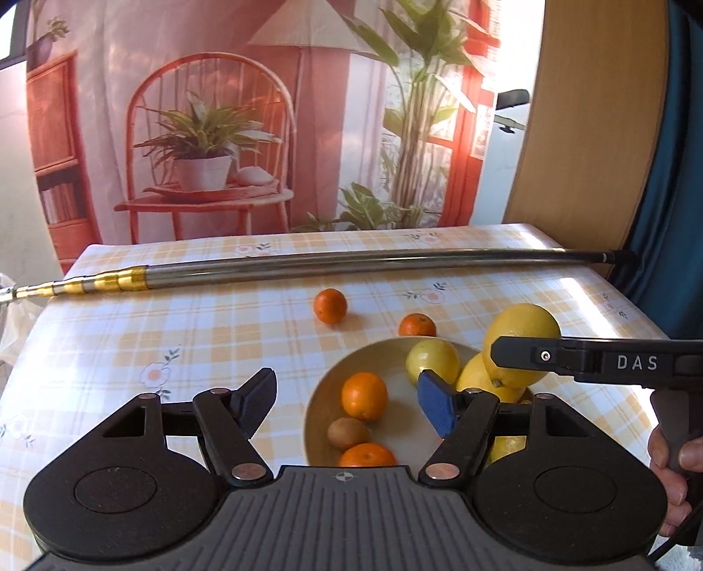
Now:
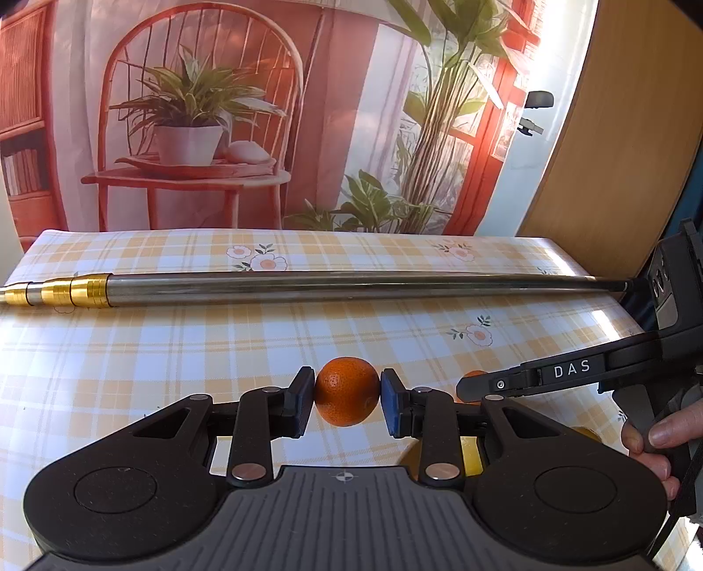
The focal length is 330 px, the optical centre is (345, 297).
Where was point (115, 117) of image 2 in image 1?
[139, 153]
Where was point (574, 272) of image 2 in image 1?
[546, 247]
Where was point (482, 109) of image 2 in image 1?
[455, 114]
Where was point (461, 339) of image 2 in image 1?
[414, 299]
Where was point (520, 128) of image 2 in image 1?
[502, 127]
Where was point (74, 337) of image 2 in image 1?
[121, 309]
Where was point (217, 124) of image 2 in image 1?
[226, 154]
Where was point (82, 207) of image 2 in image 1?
[116, 231]
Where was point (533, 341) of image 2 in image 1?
[486, 300]
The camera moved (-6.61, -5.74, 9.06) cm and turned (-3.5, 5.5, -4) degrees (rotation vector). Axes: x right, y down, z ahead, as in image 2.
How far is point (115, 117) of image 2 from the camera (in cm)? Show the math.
Same point in image 1: (139, 153)
Lens distortion: too large to triangulate
Depth ≈ 44.8 cm
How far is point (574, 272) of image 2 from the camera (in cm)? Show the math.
Same point in image 1: (546, 247)
Lens distortion: too large to triangulate
Depth ≈ 49.3 cm
